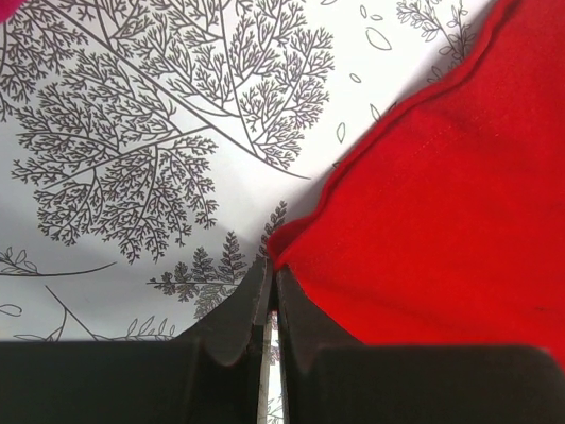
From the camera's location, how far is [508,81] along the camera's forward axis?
0.152 m

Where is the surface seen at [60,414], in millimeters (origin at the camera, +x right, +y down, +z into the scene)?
(-17, 15, 30)

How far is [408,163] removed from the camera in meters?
0.155

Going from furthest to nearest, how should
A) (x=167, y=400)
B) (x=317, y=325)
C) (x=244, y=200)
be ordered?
(x=244, y=200) → (x=317, y=325) → (x=167, y=400)

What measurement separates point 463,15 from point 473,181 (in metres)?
0.060

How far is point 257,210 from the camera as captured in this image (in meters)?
0.146

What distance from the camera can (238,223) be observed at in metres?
0.145

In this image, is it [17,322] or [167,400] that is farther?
[17,322]

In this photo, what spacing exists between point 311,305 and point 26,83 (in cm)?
9.5

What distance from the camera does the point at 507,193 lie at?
0.171 m

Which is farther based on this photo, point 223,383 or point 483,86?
point 483,86

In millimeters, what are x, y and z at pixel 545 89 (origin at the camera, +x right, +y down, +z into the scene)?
(99, -46, 158)

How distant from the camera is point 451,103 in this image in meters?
0.150

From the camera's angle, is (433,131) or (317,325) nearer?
(317,325)

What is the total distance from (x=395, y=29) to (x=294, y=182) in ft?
0.198

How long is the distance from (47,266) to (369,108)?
11.8 cm

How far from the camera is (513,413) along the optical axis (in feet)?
0.100

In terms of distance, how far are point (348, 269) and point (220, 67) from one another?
0.281ft

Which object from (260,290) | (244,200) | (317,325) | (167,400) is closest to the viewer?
(167,400)

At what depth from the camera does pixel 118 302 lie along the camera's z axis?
14.1 centimetres

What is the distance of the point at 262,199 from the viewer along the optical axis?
145 mm

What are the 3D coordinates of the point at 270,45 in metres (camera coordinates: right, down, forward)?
(-0.004, -0.051, 0.128)

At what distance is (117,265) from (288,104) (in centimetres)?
7.7
